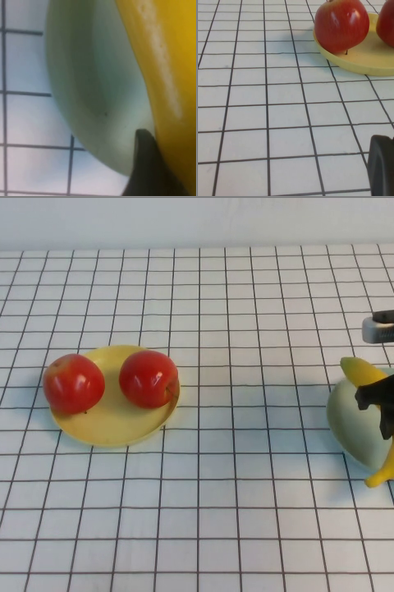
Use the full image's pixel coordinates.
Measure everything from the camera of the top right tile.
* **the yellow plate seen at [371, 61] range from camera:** 0.379 metres
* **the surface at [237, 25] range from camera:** 0.455 metres
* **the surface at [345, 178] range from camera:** 0.231 metres
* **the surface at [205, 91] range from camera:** 0.317 metres
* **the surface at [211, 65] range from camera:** 0.359 metres
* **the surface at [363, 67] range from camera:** 0.341 metres
